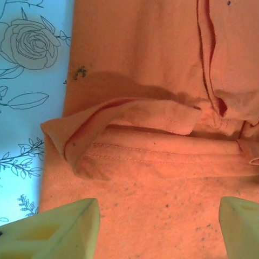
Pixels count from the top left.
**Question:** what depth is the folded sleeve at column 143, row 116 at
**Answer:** approx. 13.9 cm

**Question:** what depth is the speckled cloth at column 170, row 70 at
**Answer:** approx. 15.7 cm

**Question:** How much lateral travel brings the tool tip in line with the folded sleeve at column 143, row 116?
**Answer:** left 1.0 cm

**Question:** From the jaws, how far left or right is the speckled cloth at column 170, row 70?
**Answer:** right 0.9 cm

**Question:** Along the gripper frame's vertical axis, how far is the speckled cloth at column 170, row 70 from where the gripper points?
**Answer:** up 4.3 cm

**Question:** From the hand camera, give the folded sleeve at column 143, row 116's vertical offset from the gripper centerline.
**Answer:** up 1.9 cm

